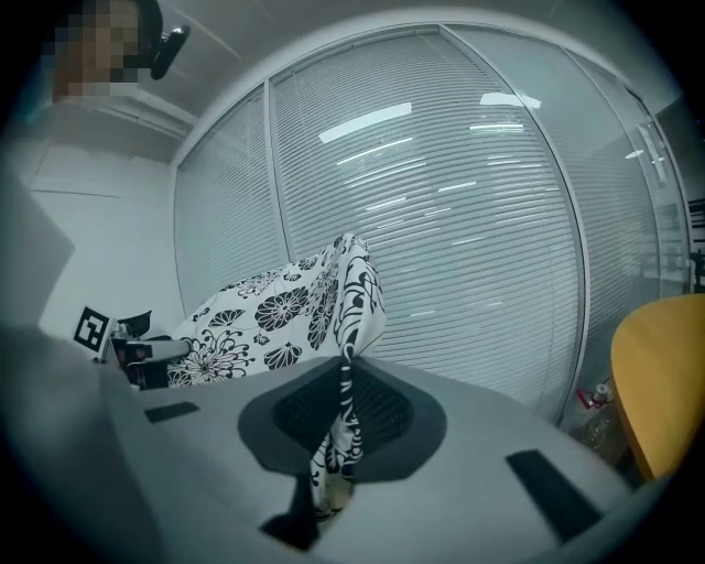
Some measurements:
[INFO] nearest pick (the surface at (354, 320), the surface at (311, 390)): The surface at (311, 390).
[INFO] estimated depth of the surface at (387, 381): 7.0 centimetres.
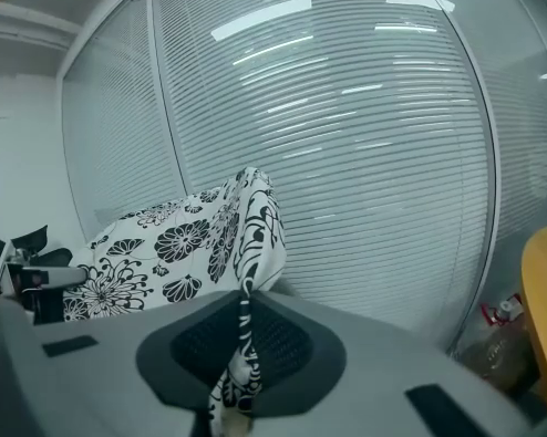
[INFO] nearest pick (the surface at (113, 226), the surface at (266, 341)): The surface at (266, 341).
[INFO] estimated depth of the surface at (171, 73): 35.7 centimetres.
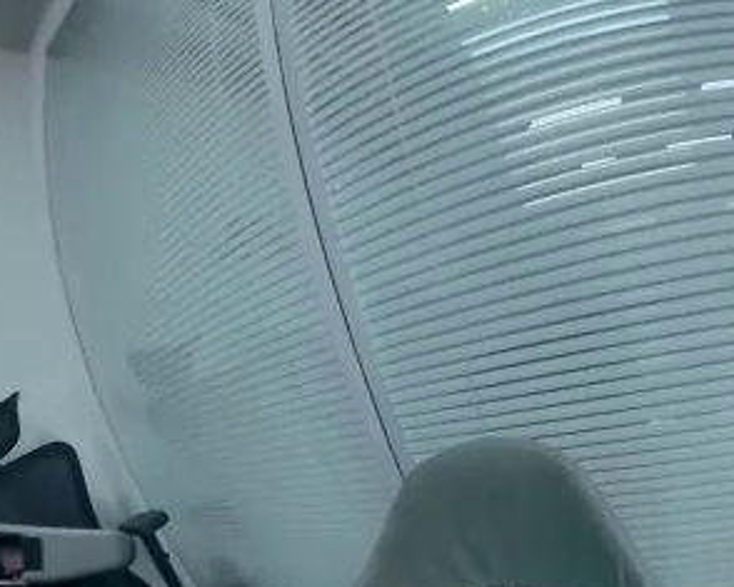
[INFO] nearest pick (the surface at (375, 455), the surface at (607, 128)): The surface at (607, 128).
[INFO] estimated depth of the surface at (680, 173): 38.5 centimetres.
